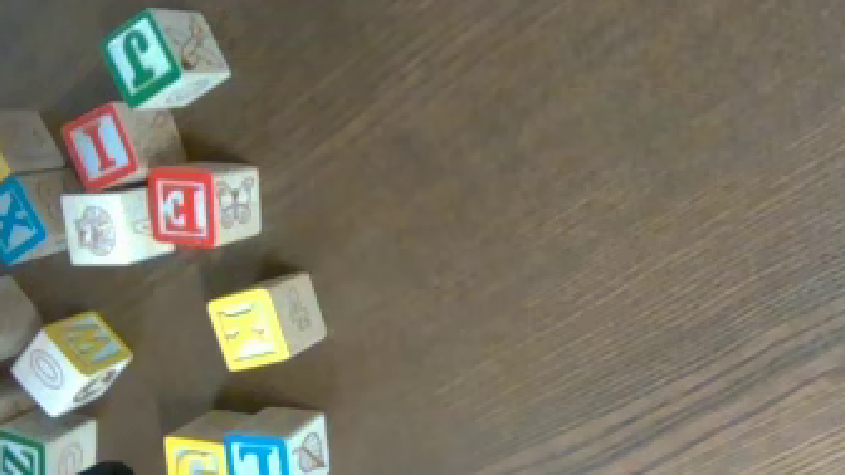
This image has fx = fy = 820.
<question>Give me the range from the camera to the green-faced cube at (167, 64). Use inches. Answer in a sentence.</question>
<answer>The z-distance from the camera to the green-faced cube at (167, 64) is 12.4 inches.</answer>
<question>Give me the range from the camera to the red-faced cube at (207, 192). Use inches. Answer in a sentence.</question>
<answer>The z-distance from the camera to the red-faced cube at (207, 192) is 12.6 inches.</answer>
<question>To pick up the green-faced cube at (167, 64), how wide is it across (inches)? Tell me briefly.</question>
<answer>The width of the green-faced cube at (167, 64) is 1.6 inches.</answer>
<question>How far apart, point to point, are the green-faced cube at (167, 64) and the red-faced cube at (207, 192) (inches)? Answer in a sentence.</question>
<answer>The vector from the green-faced cube at (167, 64) to the red-faced cube at (207, 192) has a length of 2.0 inches.</answer>
